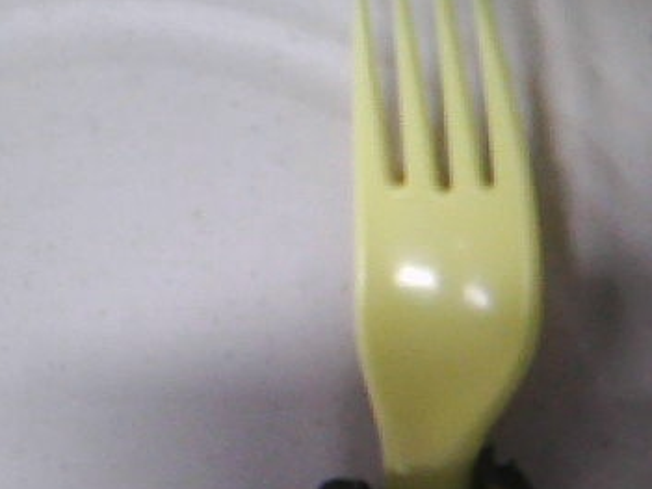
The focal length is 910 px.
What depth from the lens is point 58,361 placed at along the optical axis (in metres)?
0.14

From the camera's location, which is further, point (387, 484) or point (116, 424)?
point (116, 424)

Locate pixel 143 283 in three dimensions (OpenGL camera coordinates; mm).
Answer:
(-25, -6, -131)

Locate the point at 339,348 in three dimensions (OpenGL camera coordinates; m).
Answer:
(0.002, -0.014, -0.127)

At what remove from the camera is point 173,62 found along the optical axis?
0.13m

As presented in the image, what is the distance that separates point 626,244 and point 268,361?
0.169ft

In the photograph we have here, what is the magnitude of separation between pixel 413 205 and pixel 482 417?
0.089 feet

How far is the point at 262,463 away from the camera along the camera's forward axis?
0.13 metres

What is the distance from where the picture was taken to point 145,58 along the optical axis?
0.13 metres

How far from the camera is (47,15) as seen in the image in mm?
130

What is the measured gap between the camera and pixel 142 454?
0.14m

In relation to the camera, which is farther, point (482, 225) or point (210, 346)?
point (210, 346)

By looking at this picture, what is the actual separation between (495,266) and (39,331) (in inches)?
2.66

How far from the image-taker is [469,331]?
109 mm

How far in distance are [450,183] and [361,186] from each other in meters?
0.01

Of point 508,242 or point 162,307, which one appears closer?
point 508,242

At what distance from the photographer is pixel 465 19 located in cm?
11.6

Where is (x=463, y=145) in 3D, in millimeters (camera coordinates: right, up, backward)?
(17, 12, -112)

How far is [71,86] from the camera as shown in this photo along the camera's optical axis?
13.0cm

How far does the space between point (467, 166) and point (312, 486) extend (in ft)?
0.17

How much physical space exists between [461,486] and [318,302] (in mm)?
33
